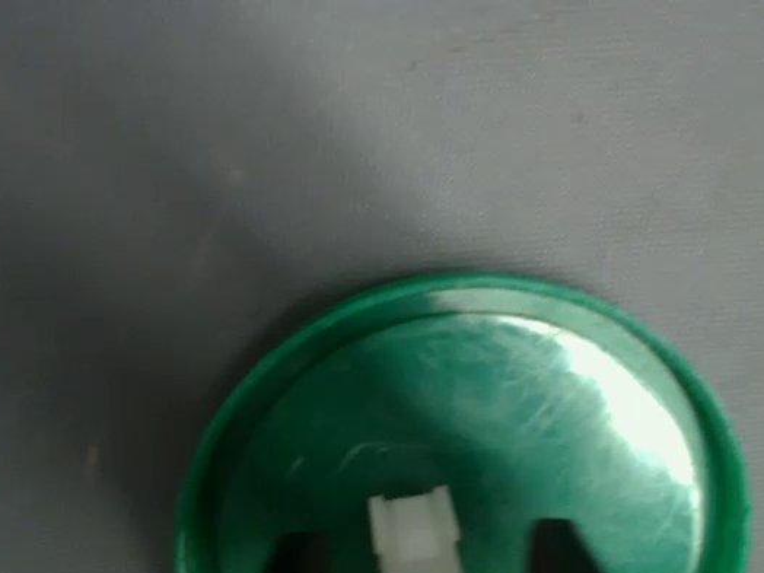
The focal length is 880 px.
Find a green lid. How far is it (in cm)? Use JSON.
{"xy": [518, 392], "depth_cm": 14.0}
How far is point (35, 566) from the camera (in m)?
0.15
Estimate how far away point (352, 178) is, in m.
0.13
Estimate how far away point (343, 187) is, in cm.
13.2
